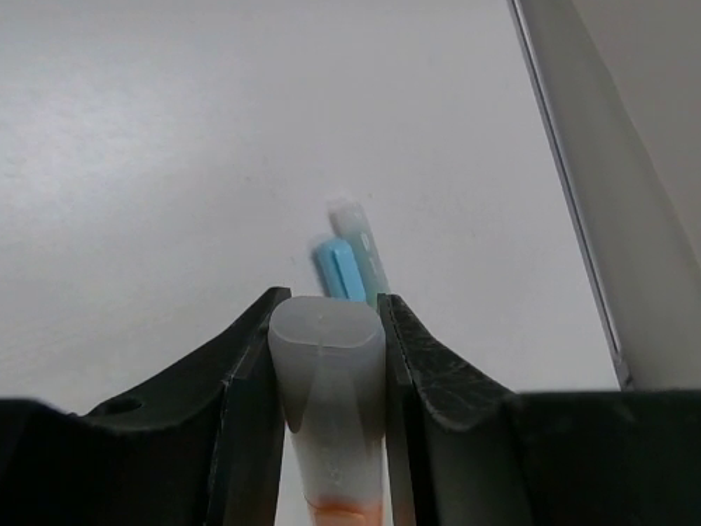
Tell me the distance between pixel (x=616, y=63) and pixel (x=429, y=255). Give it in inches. About 13.9 inches, straight-line.
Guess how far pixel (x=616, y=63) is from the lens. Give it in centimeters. Somewhere near 60.0 centimeters.
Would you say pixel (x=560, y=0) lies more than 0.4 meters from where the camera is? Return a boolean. true
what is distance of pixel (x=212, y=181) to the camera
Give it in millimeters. Its depth is about 327 millimeters.
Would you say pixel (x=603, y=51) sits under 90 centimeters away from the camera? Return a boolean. true
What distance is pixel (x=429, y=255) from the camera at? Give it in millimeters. I'd say 446 millimeters.
